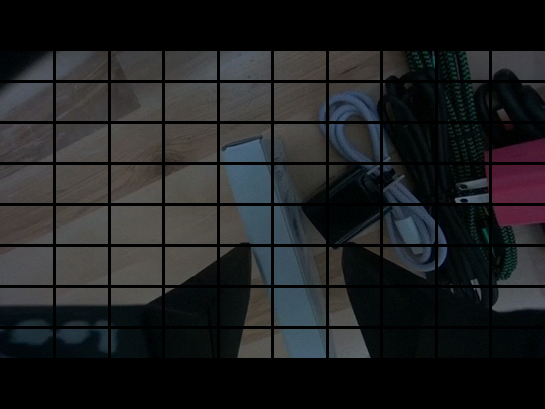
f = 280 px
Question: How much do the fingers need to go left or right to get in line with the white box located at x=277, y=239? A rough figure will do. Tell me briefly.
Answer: I'd say 1 centimetre to the left.

